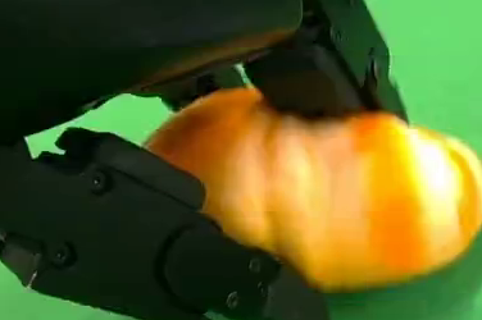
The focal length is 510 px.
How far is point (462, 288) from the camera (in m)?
0.142
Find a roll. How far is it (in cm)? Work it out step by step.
Pixel: (324, 190)
Edge pixels: (299, 272), (327, 119)
Size in pixels = √((327 − 299)² + (272 − 119)²) = 156 px
Actual size ≈ 3.8 cm
Distance = focal length × actual size / size in pixels = 510 × 3.8 / 156 = 12.4 cm
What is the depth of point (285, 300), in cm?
11.4
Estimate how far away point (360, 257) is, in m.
0.121
